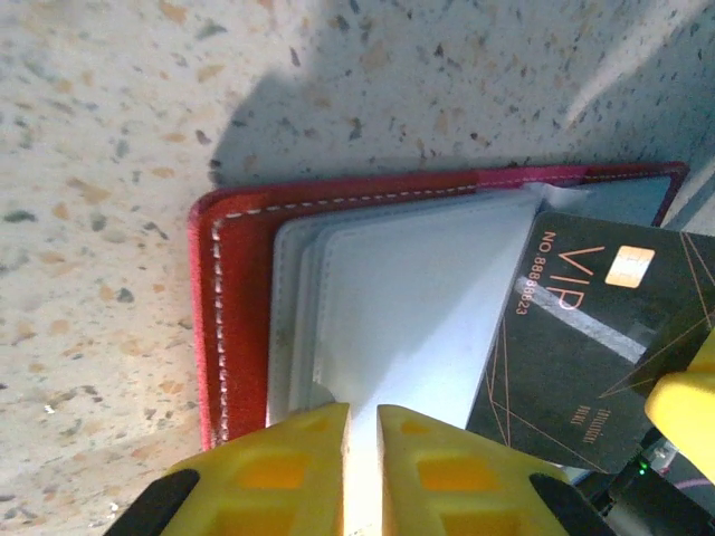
Would moving the wallet at (235, 223) rightward in the camera view bring it horizontally closer to the dark card at (609, 312)? yes
Reading the picture as a north-up map, is the wallet at (235, 223) further south than the dark card at (609, 312)? no
From the camera's view, to catch the wallet at (235, 223) before it topples sideways into the dark card at (609, 312), put the support on its right or left side? right
When painting this scene from back to front, would the wallet at (235, 223) be painted before the dark card at (609, 312)? no
